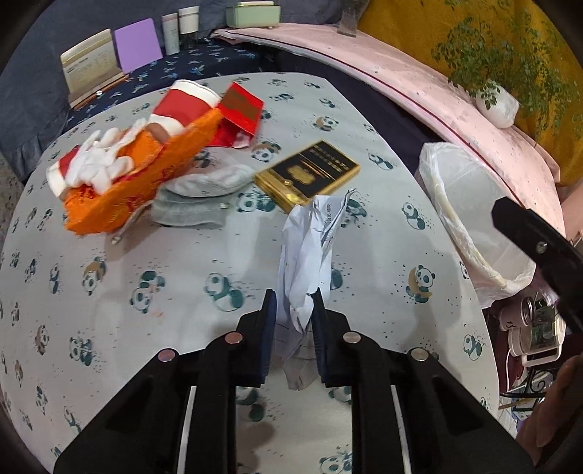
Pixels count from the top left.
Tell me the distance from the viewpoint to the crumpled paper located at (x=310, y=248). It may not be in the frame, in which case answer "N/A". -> Roughly 110 millimetres
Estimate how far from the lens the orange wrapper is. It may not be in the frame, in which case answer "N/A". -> Roughly 131 millimetres
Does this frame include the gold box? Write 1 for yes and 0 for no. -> 1
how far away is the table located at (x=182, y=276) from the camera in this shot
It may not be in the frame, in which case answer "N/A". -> Roughly 154 millimetres
